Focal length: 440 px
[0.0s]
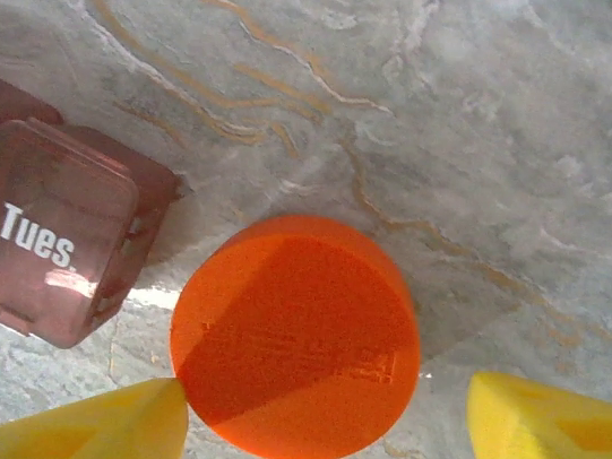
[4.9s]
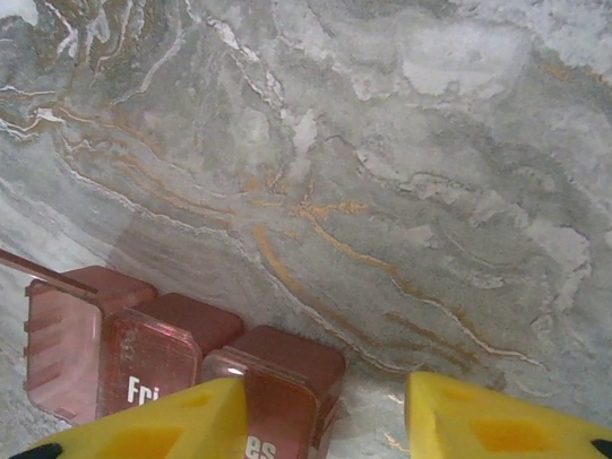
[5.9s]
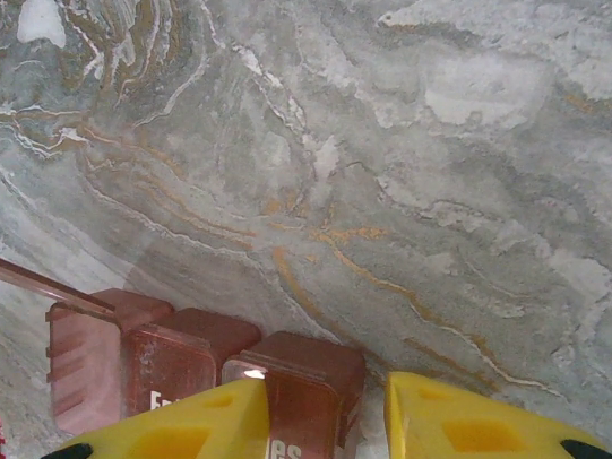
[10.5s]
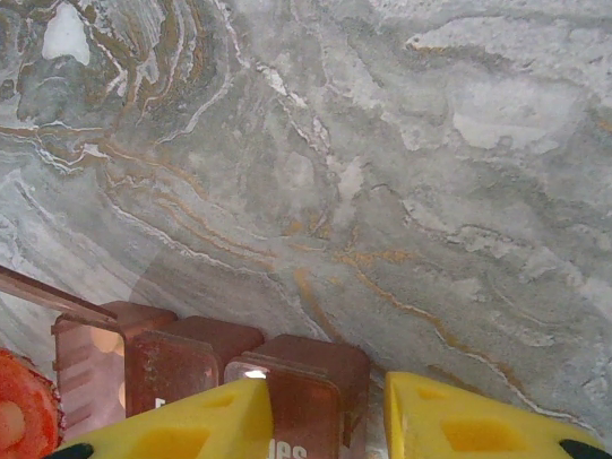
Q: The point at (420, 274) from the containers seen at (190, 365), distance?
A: 5.8 centimeters or so.
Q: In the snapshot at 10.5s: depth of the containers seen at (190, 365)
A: The depth is 10.5 centimeters.
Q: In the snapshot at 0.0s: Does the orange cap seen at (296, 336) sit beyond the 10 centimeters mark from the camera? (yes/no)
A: No.
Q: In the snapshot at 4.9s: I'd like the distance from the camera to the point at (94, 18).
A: Depth: 12.5 centimeters.
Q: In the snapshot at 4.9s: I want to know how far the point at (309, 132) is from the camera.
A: Close to 10.5 centimeters.
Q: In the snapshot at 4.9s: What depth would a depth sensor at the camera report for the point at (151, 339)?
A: About 10.4 centimeters.
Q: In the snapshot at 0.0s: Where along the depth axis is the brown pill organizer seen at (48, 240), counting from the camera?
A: The camera is 8.3 centimeters from the brown pill organizer seen at (48, 240).
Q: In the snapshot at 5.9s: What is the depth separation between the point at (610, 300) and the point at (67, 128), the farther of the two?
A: The point at (67, 128) sits 5.4 centimeters further back.
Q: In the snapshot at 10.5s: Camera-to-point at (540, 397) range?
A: Close to 9.1 centimeters.
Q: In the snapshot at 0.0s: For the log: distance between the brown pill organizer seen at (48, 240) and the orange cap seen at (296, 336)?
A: 5.0 centimeters
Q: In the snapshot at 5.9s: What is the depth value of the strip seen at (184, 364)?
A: That's 10.5 centimeters.
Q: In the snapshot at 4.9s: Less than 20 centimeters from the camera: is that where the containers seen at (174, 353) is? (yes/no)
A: Yes.
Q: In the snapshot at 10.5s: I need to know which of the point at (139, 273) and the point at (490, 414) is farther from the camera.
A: The more distant is the point at (139, 273).
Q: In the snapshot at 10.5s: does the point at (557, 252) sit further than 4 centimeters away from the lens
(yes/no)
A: Yes.
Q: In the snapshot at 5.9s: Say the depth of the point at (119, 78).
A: Looks like 12.9 centimeters.
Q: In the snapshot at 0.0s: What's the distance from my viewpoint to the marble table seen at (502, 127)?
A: Estimated at 9.1 centimeters.
